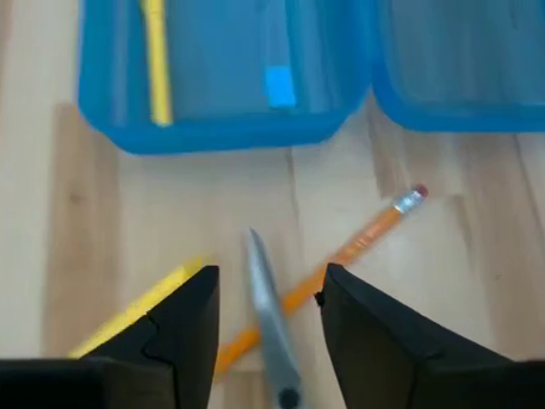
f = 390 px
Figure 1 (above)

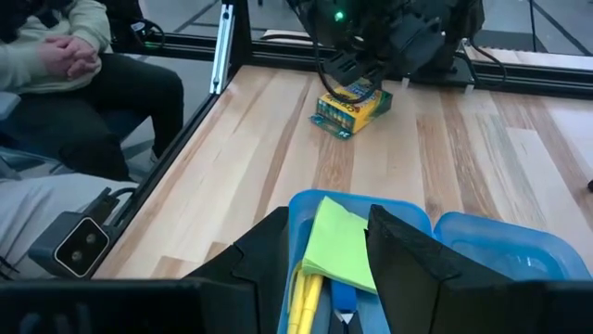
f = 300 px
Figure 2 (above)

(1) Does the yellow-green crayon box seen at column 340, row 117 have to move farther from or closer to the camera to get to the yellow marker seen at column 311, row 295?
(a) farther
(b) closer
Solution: b
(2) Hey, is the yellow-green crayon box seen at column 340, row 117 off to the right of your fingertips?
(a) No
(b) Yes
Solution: b
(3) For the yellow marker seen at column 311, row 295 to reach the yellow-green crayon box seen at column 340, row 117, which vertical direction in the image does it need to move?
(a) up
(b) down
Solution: a
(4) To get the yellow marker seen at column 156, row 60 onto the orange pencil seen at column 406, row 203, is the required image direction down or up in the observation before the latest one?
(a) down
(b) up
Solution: a
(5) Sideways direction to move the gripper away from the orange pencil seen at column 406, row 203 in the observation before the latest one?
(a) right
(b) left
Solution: b
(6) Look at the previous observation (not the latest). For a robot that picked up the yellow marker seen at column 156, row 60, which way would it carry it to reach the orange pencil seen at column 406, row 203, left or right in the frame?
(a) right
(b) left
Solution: a
